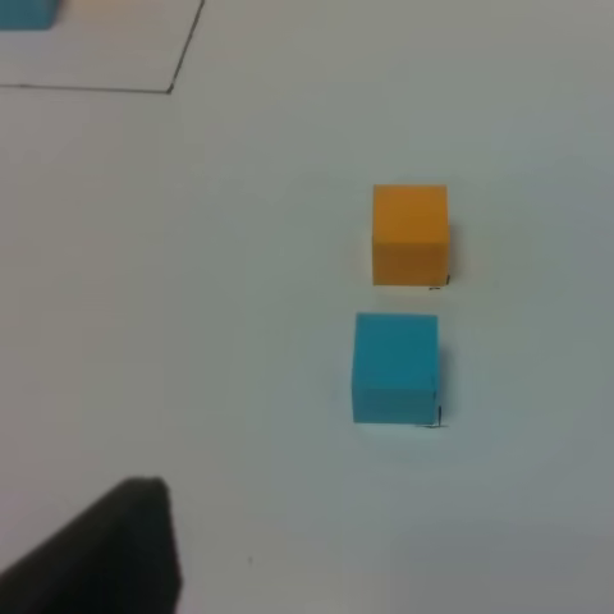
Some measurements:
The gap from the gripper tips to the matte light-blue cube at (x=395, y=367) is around 0.25 meters.
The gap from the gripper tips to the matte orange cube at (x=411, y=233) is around 0.30 meters.
